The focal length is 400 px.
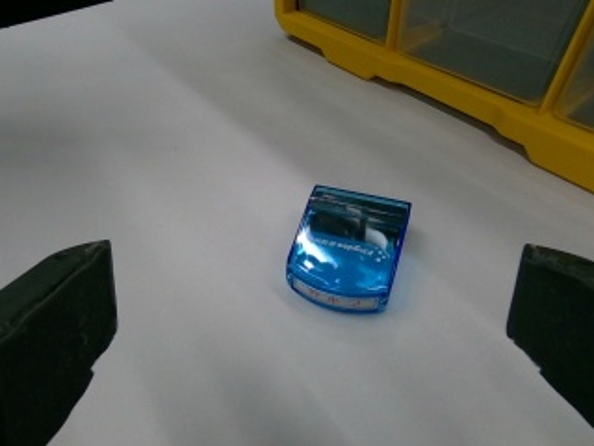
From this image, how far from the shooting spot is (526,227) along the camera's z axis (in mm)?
216

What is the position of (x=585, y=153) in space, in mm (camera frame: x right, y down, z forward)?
(154, -37, 225)

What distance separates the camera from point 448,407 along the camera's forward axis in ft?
0.509

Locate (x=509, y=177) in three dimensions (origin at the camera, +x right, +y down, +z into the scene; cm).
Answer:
(12.4, -2.7, 24.4)

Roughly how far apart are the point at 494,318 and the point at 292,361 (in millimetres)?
90

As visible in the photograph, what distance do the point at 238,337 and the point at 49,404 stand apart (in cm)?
11.8

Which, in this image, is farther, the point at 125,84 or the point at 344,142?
the point at 125,84

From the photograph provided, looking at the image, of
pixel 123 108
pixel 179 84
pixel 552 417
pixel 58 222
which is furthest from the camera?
pixel 179 84

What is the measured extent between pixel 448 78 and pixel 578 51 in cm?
7.6

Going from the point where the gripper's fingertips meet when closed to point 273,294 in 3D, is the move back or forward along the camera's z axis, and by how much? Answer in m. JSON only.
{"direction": "forward", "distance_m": 0.079}

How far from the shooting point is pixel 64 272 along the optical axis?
6.9 centimetres

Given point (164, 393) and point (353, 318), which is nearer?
point (164, 393)

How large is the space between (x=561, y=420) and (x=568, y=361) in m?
0.092

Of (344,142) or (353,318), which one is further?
(344,142)

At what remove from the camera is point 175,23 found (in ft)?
1.449

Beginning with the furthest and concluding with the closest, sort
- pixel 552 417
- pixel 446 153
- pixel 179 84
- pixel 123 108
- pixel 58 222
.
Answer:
pixel 179 84, pixel 123 108, pixel 446 153, pixel 58 222, pixel 552 417

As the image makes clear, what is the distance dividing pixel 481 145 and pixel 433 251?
0.099 metres

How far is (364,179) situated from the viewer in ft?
0.810

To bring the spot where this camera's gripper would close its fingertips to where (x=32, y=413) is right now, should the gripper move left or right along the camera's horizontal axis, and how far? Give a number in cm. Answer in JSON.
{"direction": "left", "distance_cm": 4.1}

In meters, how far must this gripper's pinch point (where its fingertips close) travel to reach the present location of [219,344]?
0.085

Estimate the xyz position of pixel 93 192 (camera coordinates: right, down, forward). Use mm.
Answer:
(-129, -20, 248)

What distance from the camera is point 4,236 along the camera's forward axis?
223 mm

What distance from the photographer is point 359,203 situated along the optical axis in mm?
201

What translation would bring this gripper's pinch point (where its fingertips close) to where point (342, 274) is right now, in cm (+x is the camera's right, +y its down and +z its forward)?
(1.8, 1.6, 6.5)

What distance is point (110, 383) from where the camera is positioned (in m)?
0.163

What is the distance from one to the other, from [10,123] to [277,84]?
8.62 inches

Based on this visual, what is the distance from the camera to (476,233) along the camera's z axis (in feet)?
0.704
